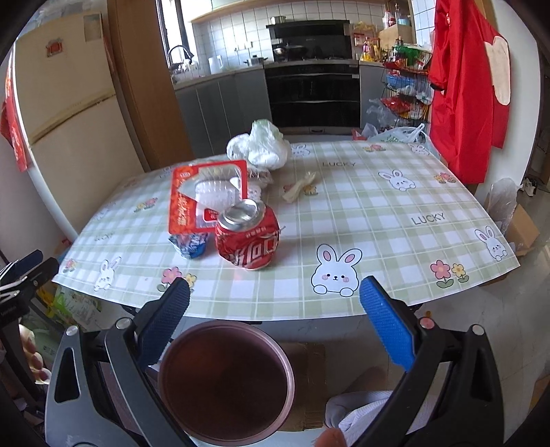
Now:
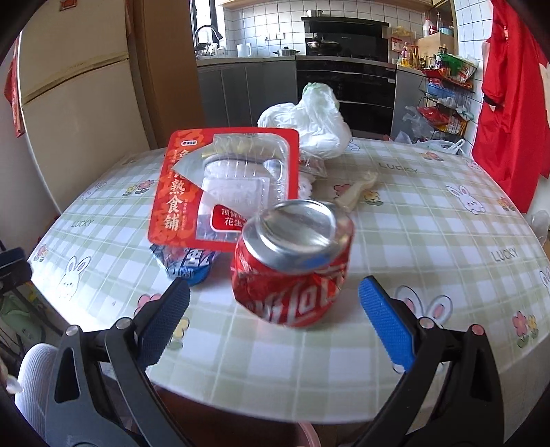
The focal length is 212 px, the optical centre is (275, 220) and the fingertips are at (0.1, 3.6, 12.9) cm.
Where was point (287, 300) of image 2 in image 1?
[246, 252]
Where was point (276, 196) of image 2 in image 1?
[237, 199]
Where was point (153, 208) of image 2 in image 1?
[169, 214]
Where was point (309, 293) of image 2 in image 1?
[257, 247]
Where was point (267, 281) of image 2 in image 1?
[234, 242]
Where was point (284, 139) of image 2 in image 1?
[239, 166]
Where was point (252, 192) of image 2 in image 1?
[225, 198]
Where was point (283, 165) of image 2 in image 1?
[239, 181]
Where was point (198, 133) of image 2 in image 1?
[189, 168]
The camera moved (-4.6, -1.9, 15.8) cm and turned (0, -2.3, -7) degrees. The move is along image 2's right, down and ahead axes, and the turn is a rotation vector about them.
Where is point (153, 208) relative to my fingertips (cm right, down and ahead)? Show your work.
In image 1: (169, 214)
Lens distortion: large, but it mostly cancels out here
With the camera's turn undone = (169, 214) rotated by (0, 2.3, 7) degrees = (181, 202)
Shift in x = 181 - 153 = 28 px
Pixels from centre = 181 - 275 = -94 px
Depth = (focal length * move right - pixels from centre * move ahead) / shift = (212 * (-4.6) - (-94) * 15.8) / 28 = (-975.2 - (-1485.2)) / 28 = 510 / 28 = 18.2 cm
Right of the camera ≈ -12.0 cm
Down from the camera ≈ -1.2 cm
Offset = (right, down, depth) - fingertips = (-12.0, -1.2, 18.2) - (0.1, 3.6, 12.9) = (-12.1, -4.8, 5.3) cm
Between the fingers? no
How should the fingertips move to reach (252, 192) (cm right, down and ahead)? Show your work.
In image 1: (225, 198)
Lens distortion: too large to triangulate
Depth ≈ 19.8 cm
Right of the camera = (x - centre x) * depth / focal length = (252 - 275) * 19.8 / 212 = -2.1 cm
Down from the camera = (y - centre y) * depth / focal length = (192 - 220) * 19.8 / 212 = -2.6 cm
Offset = (right, down, depth) - fingertips = (-2.1, -2.6, 19.8) - (0.1, 3.6, 12.9) = (-2.2, -6.2, 6.9) cm
Between the fingers? no
